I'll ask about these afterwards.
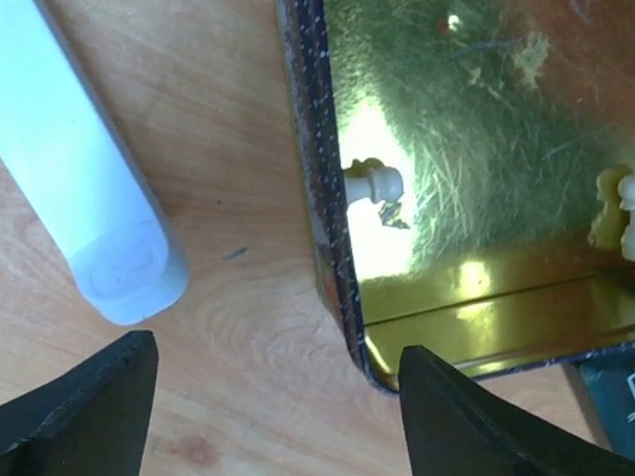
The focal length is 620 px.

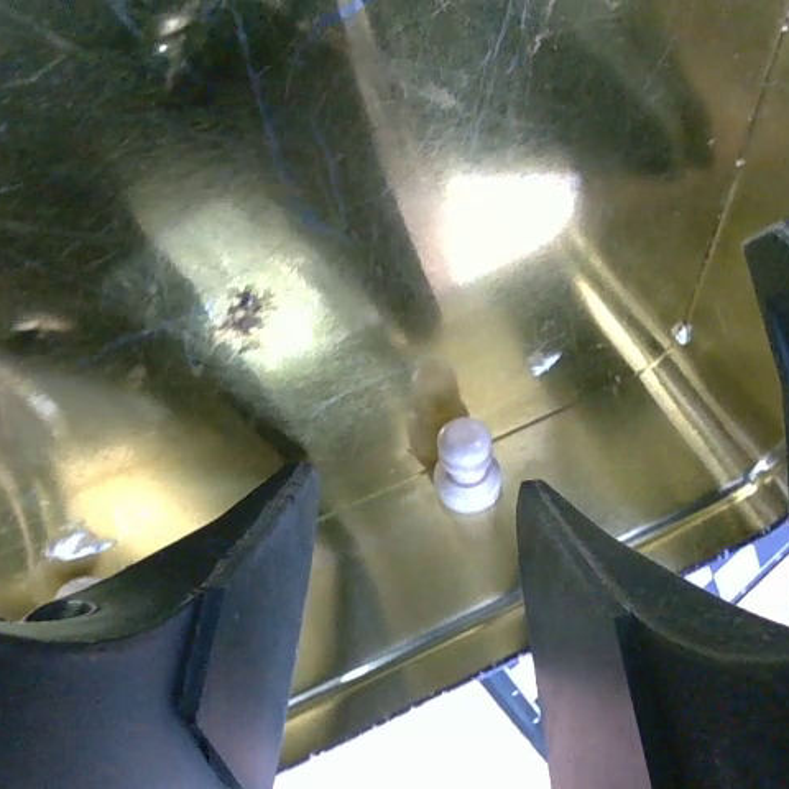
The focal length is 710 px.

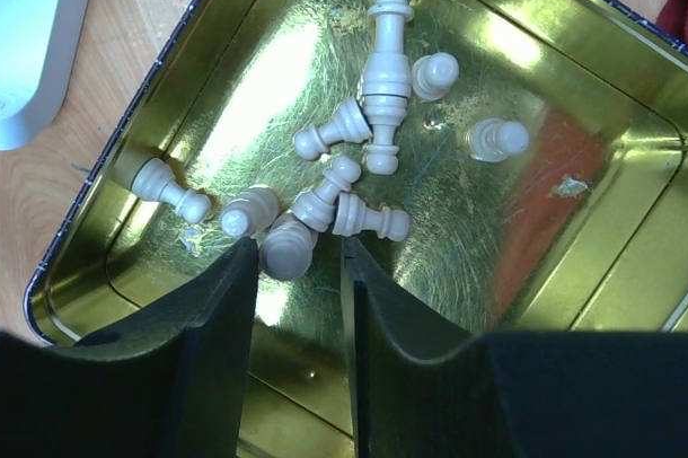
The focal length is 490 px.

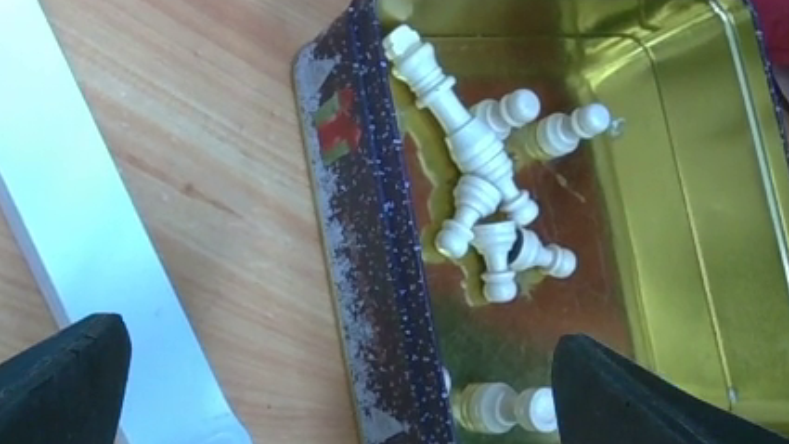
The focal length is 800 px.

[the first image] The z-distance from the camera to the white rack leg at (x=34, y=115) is 16.0 cm.
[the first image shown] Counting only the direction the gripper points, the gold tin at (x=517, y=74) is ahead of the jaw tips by 9.3 cm.
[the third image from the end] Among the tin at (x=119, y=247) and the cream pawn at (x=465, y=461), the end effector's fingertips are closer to the cream pawn.
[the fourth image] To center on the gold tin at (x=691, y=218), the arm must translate right.
